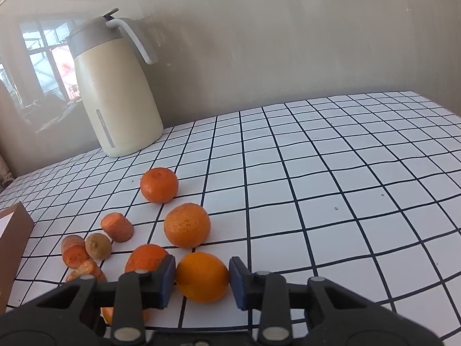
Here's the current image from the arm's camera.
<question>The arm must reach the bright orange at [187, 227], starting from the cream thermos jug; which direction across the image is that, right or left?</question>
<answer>right</answer>
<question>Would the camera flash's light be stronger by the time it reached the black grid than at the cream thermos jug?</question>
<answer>yes</answer>
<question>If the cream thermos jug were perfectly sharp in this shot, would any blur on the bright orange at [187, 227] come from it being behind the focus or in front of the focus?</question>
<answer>in front of the focus</answer>
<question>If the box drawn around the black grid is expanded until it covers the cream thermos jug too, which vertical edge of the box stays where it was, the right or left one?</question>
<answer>right</answer>
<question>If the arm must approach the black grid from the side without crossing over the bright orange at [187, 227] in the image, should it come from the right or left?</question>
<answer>right</answer>
